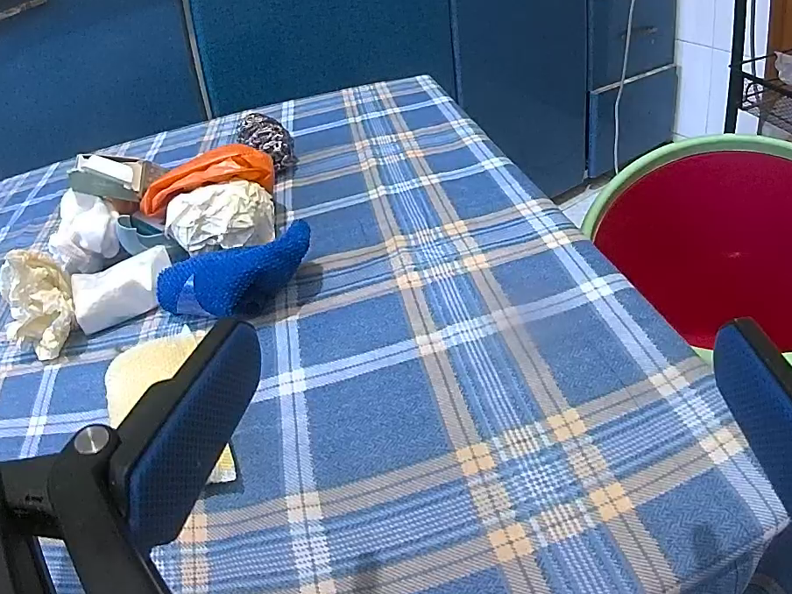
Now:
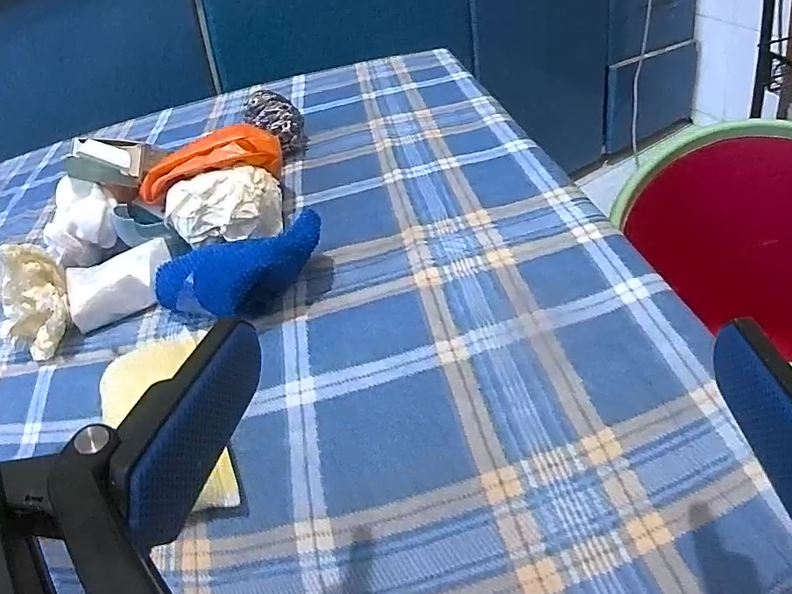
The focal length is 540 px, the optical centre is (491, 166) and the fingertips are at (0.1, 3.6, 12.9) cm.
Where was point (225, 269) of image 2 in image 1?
[223, 272]
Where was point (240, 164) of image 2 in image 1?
[236, 178]
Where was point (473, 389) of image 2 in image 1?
[450, 377]
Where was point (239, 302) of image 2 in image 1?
[235, 301]
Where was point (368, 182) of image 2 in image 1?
[354, 198]
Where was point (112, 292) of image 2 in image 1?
[115, 296]
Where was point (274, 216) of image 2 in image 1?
[267, 227]
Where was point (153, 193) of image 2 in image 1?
[154, 206]
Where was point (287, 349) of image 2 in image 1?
[280, 344]
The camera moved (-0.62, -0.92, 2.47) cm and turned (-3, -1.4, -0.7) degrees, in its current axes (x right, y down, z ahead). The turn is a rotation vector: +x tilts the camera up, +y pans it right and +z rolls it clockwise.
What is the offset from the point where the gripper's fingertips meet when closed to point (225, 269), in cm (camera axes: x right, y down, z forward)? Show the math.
Match in image 1: (223, 272)
Lens distortion: noticeable, but triangulation still works here
With the camera's turn undone = (223, 272) rotated by (3, 1.4, 0.7) degrees = (240, 239)
Parallax in y = 239 - 269 = -30 px
Pixels from centre = 239 - 166 = 73 px
Depth = (focal length * move down - pixels from centre * move ahead) / parallax = (540 * (-0.92) - 73 * 2.47) / (-30) = (-496.8 - 180.31) / (-30) = -677.11 / (-30) = 22.6 cm
Right of the camera ~ -12.4 cm
Down from the camera ~ 4.8 cm
Offset = (right, down, depth) - fingertips = (-12.4, 4.8, 22.6) - (0.1, 3.6, 12.9) = (-12.5, 1.2, 9.7) cm
Between the fingers? no
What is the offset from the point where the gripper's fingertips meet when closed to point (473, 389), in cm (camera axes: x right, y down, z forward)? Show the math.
Match in image 1: (450, 377)
Lens distortion: small
With the camera's turn undone = (450, 377) rotated by (3, 1.4, 0.7) degrees = (462, 344)
Parallax in y = 344 - 389 = -45 px
Pixels from centre = 344 - 166 = 178 px
Depth = (focal length * move down - pixels from centre * move ahead) / parallax = (540 * (-0.92) - 178 * 2.47) / (-45) = (-496.8 - 439.66) / (-45) = -936.46 / (-45) = 20.8 cm
Right of the camera ~ -0.7 cm
Down from the camera ~ 9.1 cm
Offset = (right, down, depth) - fingertips = (-0.7, 9.1, 20.8) - (0.1, 3.6, 12.9) = (-0.8, 5.5, 7.9) cm
Between the fingers? no
